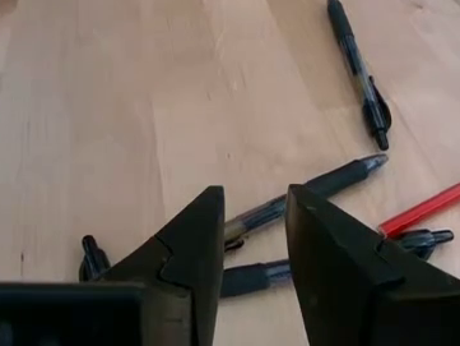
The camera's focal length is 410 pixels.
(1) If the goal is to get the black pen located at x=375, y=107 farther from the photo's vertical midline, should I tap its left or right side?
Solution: left
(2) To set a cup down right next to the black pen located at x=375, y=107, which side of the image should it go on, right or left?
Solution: right
